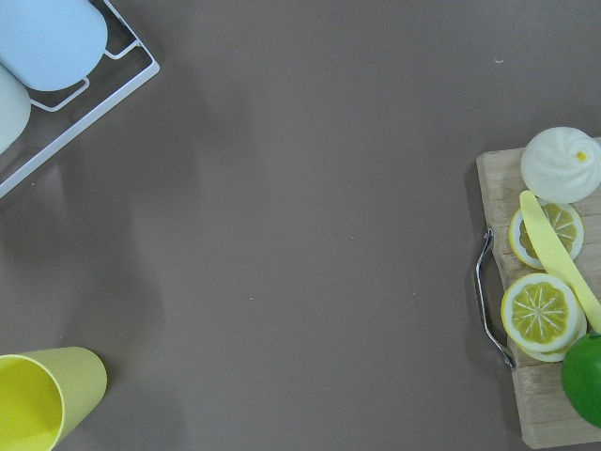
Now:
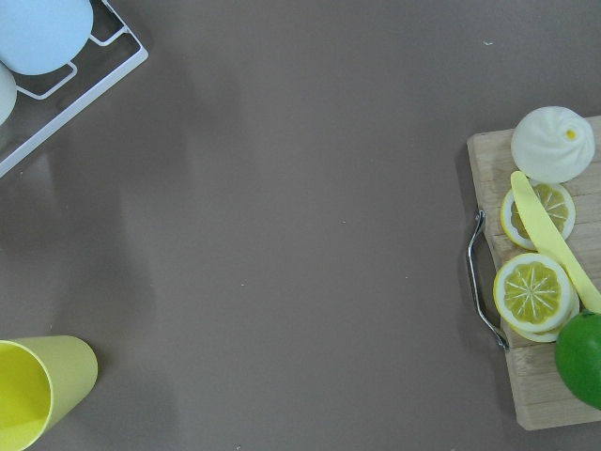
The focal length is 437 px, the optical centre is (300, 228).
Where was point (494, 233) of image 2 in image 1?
[502, 252]
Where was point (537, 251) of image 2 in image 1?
[545, 271]
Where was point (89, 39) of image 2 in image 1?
[104, 54]
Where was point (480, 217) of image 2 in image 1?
[488, 236]
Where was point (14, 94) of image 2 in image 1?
[28, 108]
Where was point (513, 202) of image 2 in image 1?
[521, 221]
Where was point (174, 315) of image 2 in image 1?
[182, 328]
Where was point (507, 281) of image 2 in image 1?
[515, 301]
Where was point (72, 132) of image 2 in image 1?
[84, 144]
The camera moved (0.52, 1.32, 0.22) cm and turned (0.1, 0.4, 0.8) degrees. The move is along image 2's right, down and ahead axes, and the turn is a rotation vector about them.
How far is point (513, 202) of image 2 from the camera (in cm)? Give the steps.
Match in image 1: (521, 221)
Lens distortion: small
Corrected for the turn = (521, 221) rotated by (-0.1, -0.4, -0.8) degrees = (517, 219)
Shift in y = 219 - 202 = 17 px
Pixels from centre = 219 - 228 = -9 px
Depth = (focal length * move down - pixels from centre * move ahead) / shift = (437 * 1.32 - (-9) * 0.22) / 17 = (576.84 - (-1.98)) / 17 = 578.82 / 17 = 34.0 cm
